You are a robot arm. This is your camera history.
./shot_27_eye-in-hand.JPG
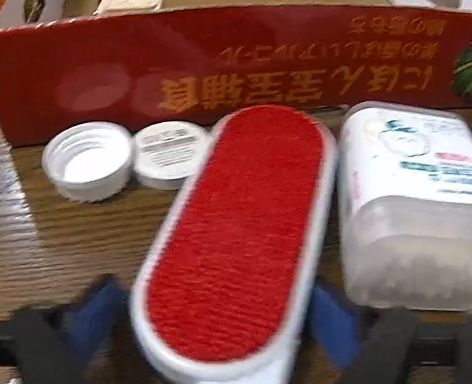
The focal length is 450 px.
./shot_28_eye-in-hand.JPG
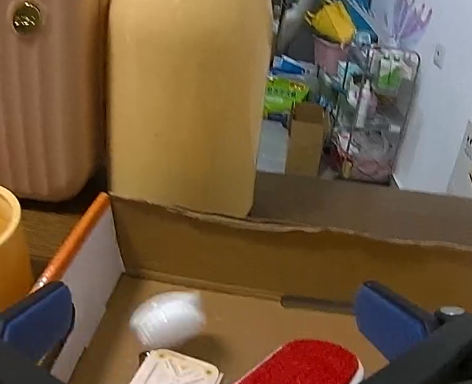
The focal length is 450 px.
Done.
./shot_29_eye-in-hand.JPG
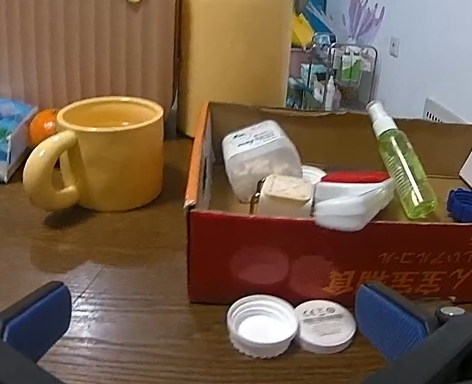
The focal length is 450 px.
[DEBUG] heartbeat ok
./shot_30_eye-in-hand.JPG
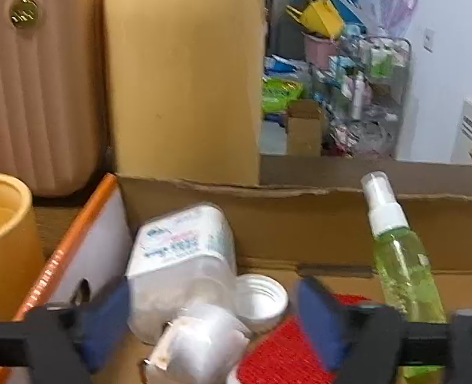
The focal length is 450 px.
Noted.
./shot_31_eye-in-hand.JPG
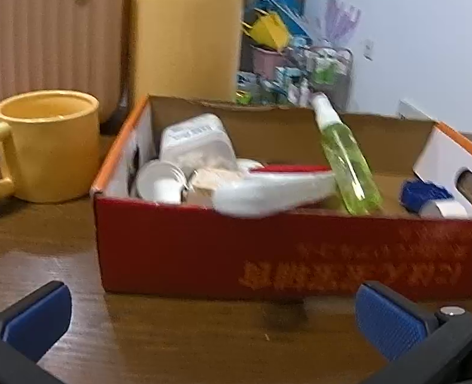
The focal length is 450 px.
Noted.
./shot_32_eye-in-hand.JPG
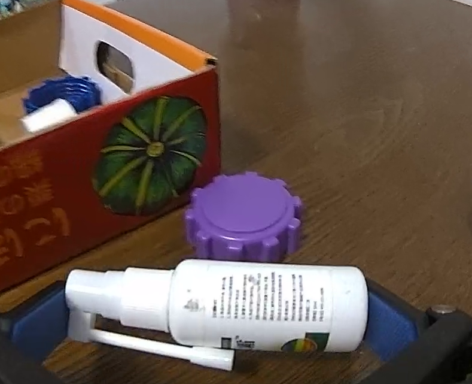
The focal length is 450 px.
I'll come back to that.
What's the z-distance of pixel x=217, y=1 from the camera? 21.3 inches
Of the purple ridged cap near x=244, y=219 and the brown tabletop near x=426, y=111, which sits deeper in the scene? The brown tabletop
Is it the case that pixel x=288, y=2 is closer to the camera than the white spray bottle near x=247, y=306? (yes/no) No
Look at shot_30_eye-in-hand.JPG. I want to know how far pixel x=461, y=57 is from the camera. 54.1 inches
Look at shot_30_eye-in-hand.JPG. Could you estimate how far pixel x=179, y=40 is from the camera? 12.7 inches
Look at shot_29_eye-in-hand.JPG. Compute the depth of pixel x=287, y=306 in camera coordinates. 10.4 inches
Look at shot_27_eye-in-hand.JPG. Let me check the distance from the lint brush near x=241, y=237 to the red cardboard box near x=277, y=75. 3.9 inches
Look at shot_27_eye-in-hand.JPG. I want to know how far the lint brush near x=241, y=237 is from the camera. 6.0 inches
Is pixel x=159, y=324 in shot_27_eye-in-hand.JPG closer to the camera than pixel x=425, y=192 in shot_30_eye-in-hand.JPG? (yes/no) Yes
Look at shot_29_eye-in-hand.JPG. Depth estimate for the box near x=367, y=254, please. 10.4 inches
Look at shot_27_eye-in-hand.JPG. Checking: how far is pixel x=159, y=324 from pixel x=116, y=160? 3.6 inches
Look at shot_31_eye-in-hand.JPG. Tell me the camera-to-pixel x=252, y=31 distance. 106.5 inches
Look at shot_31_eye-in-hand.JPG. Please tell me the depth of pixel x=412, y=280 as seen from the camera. 11.0 inches
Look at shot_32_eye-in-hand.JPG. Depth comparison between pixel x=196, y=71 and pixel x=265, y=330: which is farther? Pixel x=196, y=71
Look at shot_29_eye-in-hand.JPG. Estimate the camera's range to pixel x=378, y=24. 79.7 inches
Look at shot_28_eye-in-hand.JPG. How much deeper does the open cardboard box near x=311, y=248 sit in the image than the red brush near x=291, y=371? 3.2 inches
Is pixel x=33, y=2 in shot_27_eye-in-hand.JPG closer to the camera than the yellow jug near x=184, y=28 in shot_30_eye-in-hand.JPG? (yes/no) Yes
